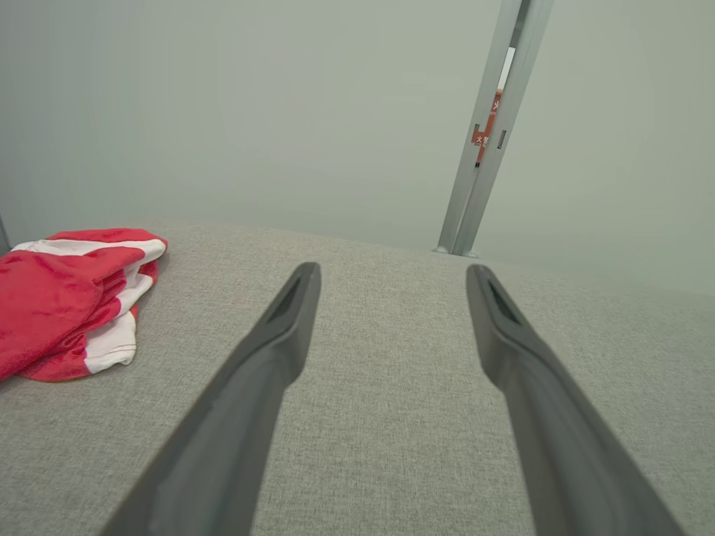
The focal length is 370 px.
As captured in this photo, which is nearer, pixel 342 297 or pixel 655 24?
pixel 342 297

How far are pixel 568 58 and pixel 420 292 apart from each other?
0.54 metres

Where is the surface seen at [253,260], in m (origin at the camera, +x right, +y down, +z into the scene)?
(-0.107, -0.008, 0.386)

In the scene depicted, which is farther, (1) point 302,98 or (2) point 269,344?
(1) point 302,98

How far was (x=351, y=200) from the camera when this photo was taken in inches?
29.30

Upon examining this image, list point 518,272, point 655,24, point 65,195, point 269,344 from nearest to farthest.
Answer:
point 269,344 → point 518,272 → point 655,24 → point 65,195

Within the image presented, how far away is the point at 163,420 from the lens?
22.2cm

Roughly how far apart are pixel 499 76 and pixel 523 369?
0.69 m

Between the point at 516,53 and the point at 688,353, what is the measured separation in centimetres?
52.8

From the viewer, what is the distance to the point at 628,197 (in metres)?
0.71

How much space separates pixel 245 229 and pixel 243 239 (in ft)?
0.09

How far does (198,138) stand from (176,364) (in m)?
0.57

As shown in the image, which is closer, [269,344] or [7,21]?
[269,344]

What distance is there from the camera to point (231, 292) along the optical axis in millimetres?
331

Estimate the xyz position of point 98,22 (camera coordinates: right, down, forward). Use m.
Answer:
(-0.441, -0.418, 0.609)

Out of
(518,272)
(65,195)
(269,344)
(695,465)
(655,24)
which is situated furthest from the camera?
(65,195)

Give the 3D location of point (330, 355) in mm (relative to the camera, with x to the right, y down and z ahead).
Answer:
(-20, 66, 279)

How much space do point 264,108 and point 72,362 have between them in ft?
1.82

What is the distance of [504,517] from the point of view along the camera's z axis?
196 millimetres

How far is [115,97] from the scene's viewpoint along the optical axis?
0.67 m

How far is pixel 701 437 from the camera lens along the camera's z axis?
0.25 metres

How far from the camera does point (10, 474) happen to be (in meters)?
0.19

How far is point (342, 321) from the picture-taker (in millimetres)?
314
